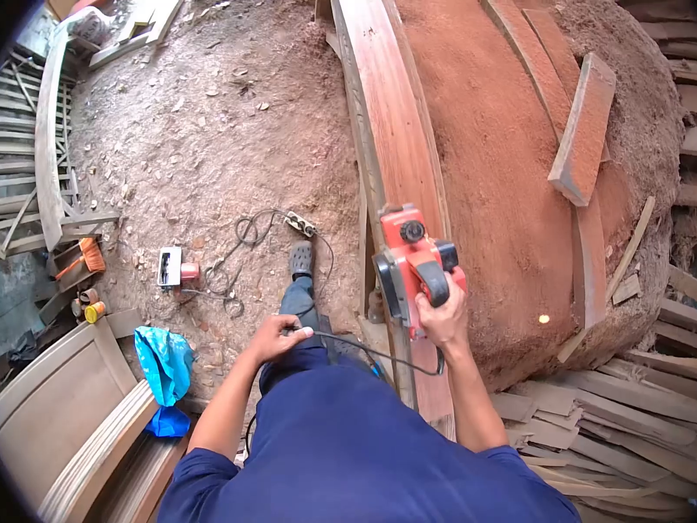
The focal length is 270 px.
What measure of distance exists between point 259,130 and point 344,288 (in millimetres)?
930

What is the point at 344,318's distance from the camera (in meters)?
1.393

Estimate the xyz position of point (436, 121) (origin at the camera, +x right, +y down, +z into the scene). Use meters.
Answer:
(0.241, -0.394, 0.654)

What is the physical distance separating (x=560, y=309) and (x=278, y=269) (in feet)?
4.206

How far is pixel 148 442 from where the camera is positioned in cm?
94.7

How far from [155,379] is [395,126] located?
156.4 cm

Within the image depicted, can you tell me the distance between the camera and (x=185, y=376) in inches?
48.87

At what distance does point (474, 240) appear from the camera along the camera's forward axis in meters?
0.727

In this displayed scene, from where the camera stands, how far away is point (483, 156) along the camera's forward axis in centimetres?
63.7

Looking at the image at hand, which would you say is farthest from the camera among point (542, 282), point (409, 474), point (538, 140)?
point (542, 282)

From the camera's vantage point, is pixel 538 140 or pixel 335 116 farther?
pixel 335 116

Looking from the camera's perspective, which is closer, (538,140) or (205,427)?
(205,427)

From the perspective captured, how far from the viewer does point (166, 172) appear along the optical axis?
1.171 metres

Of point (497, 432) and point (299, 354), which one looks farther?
point (299, 354)

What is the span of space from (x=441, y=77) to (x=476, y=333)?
85.6 cm

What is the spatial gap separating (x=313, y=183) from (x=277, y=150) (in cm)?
26.0

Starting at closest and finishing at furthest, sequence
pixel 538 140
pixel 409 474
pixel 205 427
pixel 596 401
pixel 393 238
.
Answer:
pixel 409 474, pixel 205 427, pixel 393 238, pixel 538 140, pixel 596 401

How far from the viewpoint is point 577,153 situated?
460 mm

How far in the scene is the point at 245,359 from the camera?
0.445 metres

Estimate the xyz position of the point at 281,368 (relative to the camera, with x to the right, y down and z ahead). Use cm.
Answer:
(-15.2, 23.8, 55.2)

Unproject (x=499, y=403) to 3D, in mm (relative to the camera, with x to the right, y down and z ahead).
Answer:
(787, 757, 1115)

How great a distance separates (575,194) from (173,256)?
1679 millimetres

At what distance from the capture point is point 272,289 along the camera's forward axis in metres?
1.380
